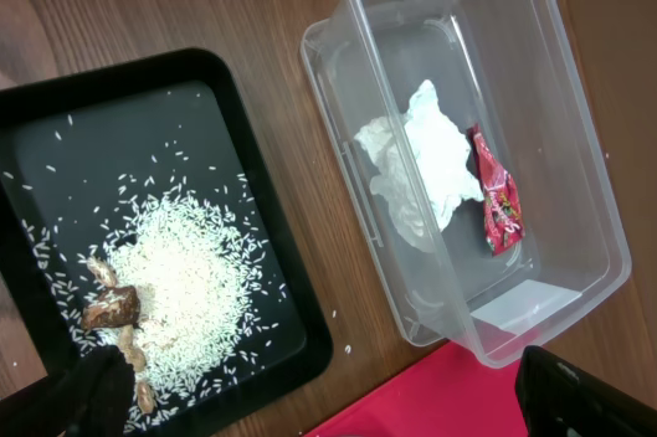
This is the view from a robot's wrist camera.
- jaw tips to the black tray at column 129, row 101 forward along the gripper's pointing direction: 0.254 m
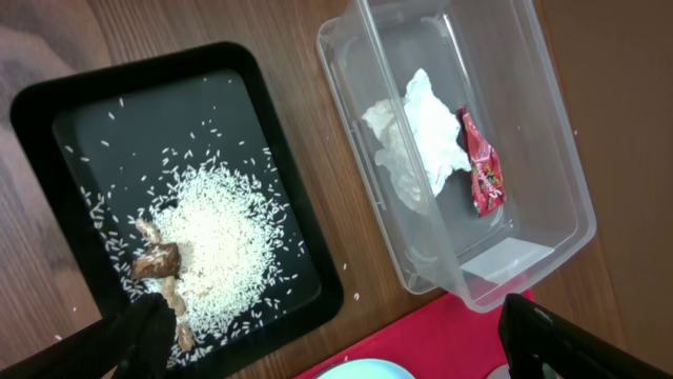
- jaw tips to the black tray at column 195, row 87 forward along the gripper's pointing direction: 0.263 m
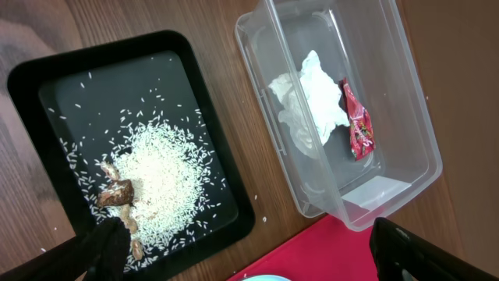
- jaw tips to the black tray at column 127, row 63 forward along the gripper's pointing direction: 0.254 m
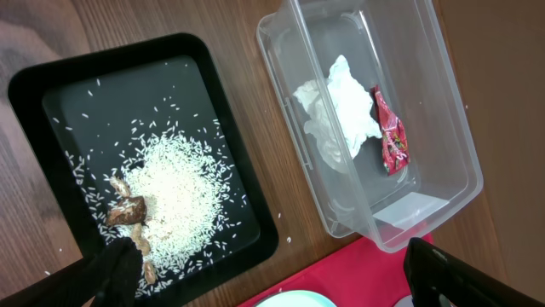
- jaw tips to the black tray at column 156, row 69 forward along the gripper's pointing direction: 0.260 m
